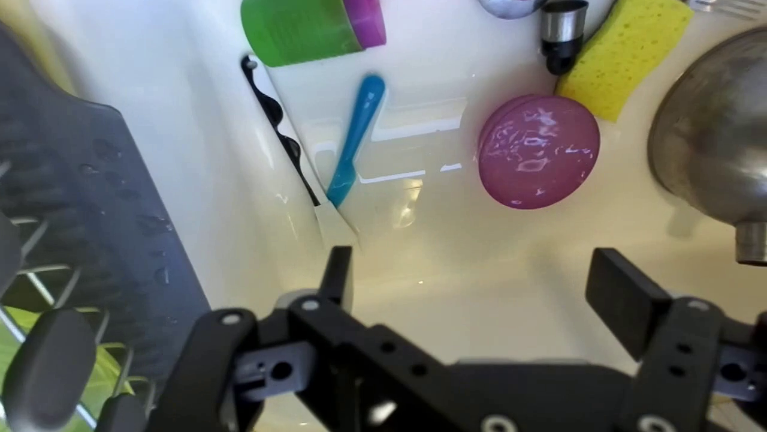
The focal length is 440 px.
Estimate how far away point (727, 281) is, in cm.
52.3
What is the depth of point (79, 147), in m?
0.24
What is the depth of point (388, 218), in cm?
50.4
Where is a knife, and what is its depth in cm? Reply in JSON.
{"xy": [279, 123], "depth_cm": 42.9}
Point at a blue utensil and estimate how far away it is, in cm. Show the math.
Pixel: (356, 137)
Endpoints: (333, 204), (377, 74)
Apparent span = sqrt((377 - 333)**2 + (204 - 74)**2) = 137 px
Physical span ~ 14.6 cm
Distance from the camera = focal length * physical span / apparent span = 440 * 14.6 / 137 = 46.9 cm
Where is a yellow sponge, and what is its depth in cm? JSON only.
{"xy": [625, 56], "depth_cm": 41.2}
